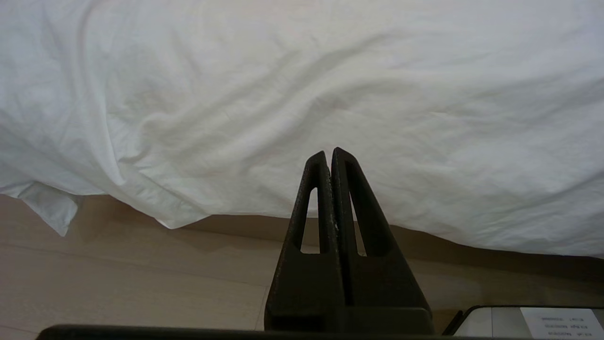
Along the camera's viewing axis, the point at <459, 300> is 71.7 centimeters out.
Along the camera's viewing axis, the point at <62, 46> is 45.3 centimeters out.
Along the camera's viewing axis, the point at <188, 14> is 42.9 centimeters out.
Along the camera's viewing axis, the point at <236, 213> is 47.9 centimeters out.
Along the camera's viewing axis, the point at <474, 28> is 35.1 centimeters out.
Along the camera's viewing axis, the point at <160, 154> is 46.8 centimeters out.
